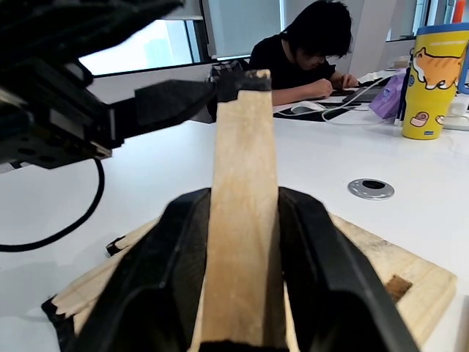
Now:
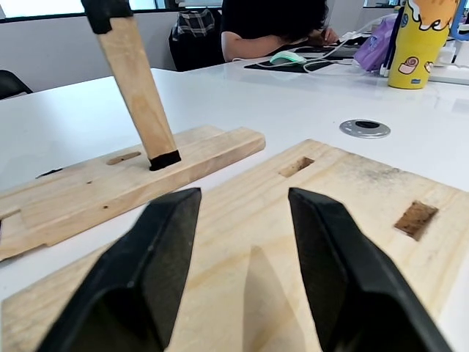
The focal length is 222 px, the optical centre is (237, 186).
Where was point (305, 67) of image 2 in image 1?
[324, 114]
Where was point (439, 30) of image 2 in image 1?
[445, 89]
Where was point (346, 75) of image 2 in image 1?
[362, 123]
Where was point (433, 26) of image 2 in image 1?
[439, 86]
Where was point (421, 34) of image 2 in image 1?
[427, 92]
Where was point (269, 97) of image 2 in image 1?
[287, 151]
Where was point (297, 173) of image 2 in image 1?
hidden
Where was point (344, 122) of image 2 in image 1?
[352, 182]
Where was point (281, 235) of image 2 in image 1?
hidden
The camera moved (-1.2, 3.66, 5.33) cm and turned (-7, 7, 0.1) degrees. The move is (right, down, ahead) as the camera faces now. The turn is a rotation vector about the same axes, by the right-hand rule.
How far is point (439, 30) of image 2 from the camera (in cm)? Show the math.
Match in image 1: (445, 89)
Lens distortion: too large to triangulate
Depth ≈ 37.7 cm
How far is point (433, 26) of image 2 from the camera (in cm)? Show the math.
Match in image 1: (439, 86)
Lens distortion: too large to triangulate
Depth ≈ 37.6 cm
